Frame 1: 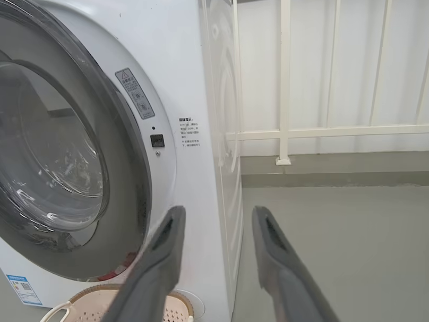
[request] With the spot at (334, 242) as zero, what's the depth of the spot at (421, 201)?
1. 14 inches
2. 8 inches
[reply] 2
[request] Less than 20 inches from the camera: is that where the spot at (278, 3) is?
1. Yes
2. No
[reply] 2
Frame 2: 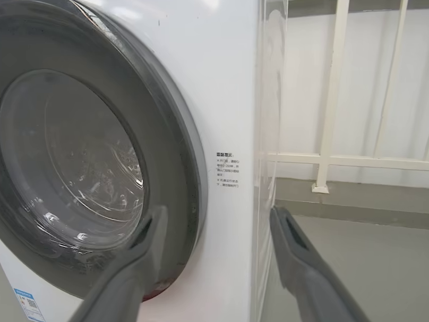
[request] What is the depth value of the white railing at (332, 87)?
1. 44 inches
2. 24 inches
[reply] 1
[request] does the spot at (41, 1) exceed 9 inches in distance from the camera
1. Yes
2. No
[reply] 1
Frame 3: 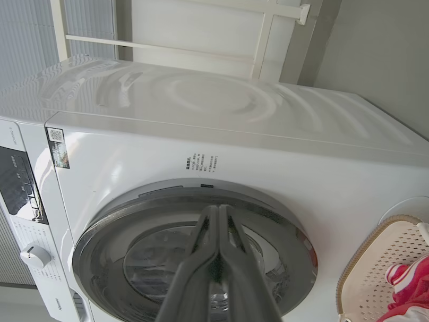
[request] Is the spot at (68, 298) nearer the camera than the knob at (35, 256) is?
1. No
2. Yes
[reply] 1
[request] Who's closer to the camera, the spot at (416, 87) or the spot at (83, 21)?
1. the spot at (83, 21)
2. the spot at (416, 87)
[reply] 2
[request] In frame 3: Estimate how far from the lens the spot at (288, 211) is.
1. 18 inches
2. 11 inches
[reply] 1
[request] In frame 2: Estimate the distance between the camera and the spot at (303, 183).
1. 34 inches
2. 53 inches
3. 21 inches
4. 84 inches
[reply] 2
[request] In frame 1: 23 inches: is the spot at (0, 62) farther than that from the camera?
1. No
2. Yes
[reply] 1
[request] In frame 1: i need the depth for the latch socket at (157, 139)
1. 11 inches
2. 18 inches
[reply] 2
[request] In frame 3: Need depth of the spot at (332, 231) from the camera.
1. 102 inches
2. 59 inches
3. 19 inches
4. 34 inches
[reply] 3
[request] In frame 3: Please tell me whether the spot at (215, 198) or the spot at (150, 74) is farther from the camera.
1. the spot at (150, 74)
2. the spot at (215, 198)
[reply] 1
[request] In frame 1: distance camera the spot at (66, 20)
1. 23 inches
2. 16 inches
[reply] 2
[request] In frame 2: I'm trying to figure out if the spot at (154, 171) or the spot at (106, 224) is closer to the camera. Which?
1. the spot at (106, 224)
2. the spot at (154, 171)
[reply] 2
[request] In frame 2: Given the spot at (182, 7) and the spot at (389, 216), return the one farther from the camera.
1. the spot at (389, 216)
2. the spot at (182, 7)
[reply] 1
